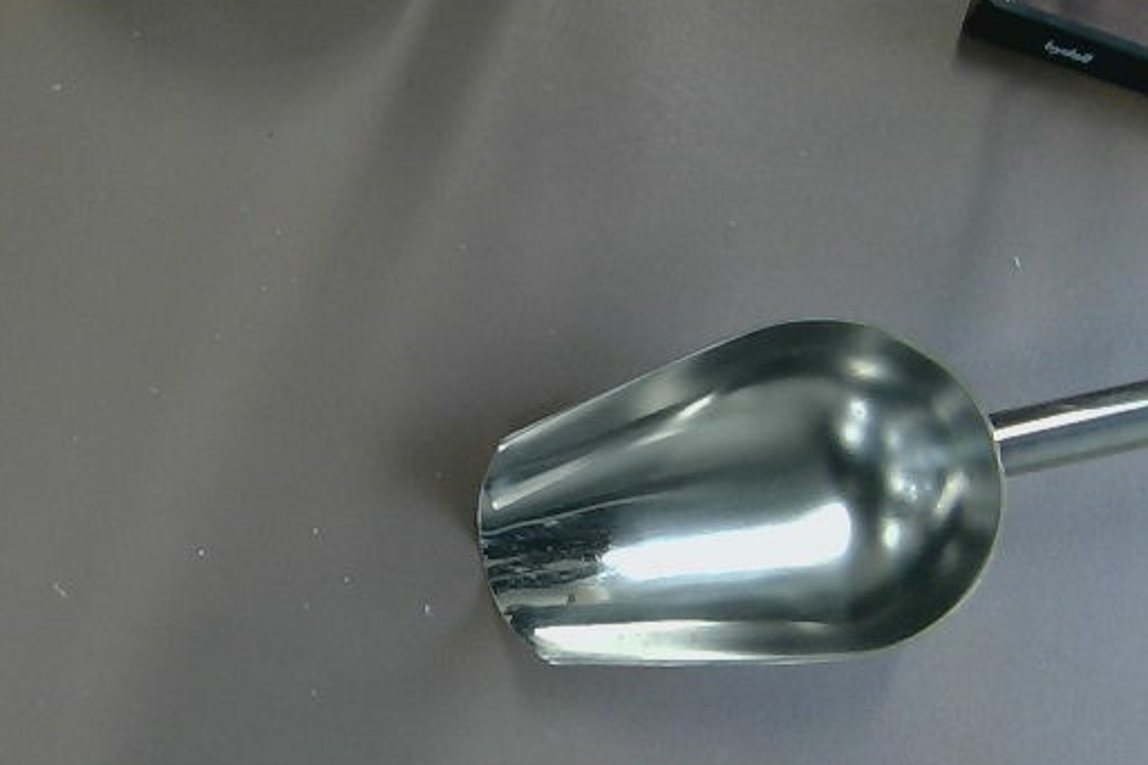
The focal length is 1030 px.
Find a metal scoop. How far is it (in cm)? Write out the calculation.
Location: (748, 493)
Edges: (810, 320), (818, 658)
Span in pixels = sqrt((818 - 810)^2 + (658 - 320)^2) = 338 px
True span ≈ 9.7 cm
Distance = focal length * true span / span in pixels = 1030 * 9.7 / 338 = 29.6 cm
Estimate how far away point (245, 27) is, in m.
0.366
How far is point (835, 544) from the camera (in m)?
0.305
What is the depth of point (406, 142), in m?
0.357
